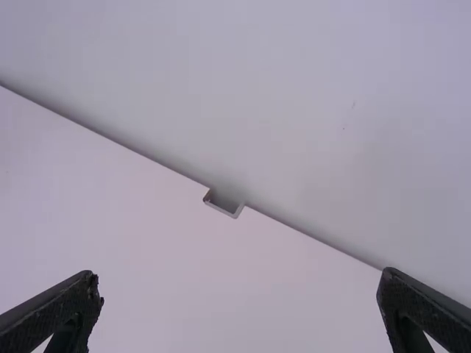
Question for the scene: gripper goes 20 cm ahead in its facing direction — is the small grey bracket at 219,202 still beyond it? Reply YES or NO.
YES

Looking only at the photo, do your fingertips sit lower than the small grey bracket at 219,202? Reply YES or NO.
YES

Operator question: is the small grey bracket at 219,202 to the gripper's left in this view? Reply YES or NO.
YES

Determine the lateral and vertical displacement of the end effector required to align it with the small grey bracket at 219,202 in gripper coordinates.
3.2 cm to the left, 18.7 cm down

